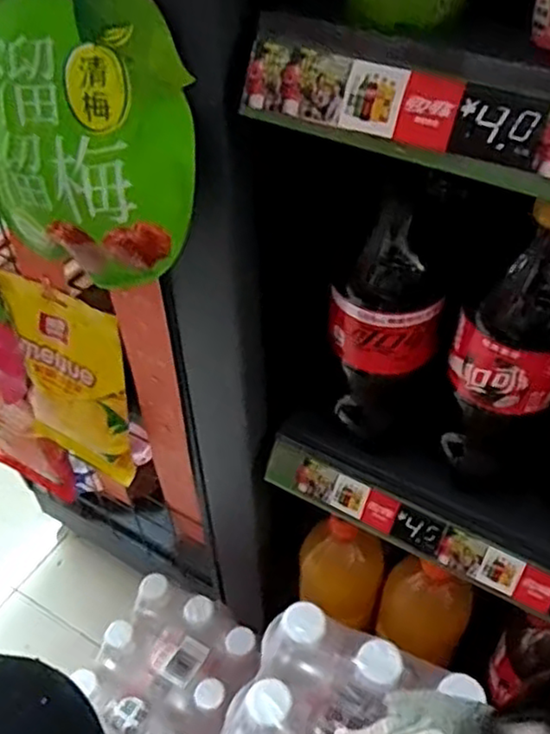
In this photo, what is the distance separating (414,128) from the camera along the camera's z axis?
322mm

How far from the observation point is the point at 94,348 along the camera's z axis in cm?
60.0

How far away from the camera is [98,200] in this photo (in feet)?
1.320

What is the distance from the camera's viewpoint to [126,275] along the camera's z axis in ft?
1.449

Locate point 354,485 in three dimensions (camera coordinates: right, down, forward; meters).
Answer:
(0.065, 0.097, 0.561)

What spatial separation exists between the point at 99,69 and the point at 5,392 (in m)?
0.424

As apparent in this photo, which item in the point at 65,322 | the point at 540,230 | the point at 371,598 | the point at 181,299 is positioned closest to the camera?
the point at 540,230

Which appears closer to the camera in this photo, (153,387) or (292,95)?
(292,95)

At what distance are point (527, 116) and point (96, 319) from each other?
1.286 ft

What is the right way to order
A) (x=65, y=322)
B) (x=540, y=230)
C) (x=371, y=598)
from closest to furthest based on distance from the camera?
(x=540, y=230), (x=65, y=322), (x=371, y=598)

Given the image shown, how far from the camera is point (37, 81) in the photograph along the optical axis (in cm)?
38.7

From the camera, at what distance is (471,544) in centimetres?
51.9

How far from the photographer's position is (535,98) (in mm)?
295

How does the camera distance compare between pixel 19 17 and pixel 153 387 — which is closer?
pixel 19 17

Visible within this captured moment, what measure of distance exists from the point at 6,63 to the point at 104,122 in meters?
0.069

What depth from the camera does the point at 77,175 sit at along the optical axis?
0.397 m

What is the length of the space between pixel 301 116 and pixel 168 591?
577mm

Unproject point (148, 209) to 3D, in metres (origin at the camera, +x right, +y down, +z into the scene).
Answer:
(-0.073, -0.091, 0.401)

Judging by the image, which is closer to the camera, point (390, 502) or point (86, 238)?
point (86, 238)

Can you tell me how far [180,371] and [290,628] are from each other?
0.219 meters

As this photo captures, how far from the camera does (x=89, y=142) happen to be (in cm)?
38.4

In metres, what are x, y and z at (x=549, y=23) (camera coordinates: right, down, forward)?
(0.120, -0.149, 0.302)

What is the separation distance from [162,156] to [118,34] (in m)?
0.063
